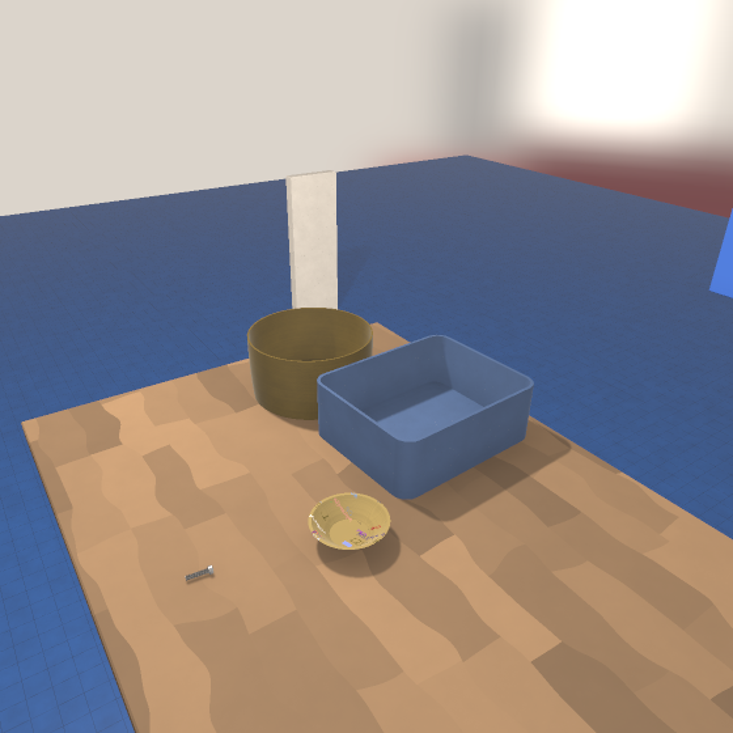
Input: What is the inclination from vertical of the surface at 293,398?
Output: 3°
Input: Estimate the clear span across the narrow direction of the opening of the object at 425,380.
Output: 19.6 centimeters
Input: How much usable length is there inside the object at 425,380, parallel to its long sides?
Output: 24.1 centimeters
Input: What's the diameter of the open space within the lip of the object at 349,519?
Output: 8.8 centimeters
